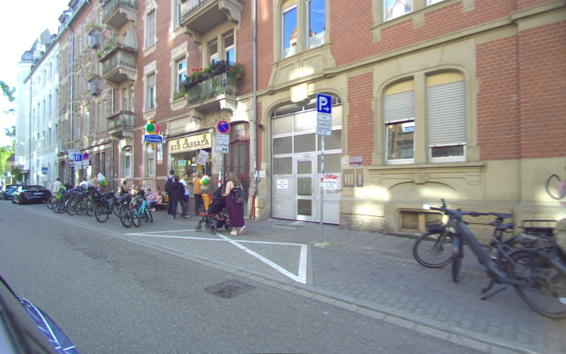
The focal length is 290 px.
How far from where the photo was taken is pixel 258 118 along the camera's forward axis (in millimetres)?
10549

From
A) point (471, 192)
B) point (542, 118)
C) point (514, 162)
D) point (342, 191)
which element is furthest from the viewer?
point (342, 191)

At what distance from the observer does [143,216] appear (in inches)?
383

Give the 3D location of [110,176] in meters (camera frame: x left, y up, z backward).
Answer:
(11.31, -0.06, -19.75)

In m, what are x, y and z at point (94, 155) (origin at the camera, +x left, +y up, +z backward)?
(13.68, 1.52, -21.87)

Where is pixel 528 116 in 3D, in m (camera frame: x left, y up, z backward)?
(-4.71, 1.09, -5.54)

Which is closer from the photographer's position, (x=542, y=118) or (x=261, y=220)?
(x=542, y=118)

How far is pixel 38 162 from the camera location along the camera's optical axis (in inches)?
1448

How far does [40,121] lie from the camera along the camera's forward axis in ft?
118

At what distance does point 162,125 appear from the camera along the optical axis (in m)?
15.2

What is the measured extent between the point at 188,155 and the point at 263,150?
20.7 feet

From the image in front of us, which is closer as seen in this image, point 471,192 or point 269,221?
point 471,192

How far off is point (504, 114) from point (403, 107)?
2100mm

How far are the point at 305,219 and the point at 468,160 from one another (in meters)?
4.68

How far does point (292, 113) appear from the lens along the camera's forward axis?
981 cm

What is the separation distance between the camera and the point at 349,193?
8.09 meters

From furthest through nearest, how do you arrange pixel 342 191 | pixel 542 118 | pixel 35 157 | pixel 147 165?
pixel 35 157
pixel 147 165
pixel 342 191
pixel 542 118

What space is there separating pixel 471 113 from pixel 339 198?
3838 millimetres

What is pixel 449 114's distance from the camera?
21.7 feet

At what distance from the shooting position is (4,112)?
55.2 metres

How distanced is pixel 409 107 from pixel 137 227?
8.75 m

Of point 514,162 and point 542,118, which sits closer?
point 542,118

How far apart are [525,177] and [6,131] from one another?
7389 centimetres
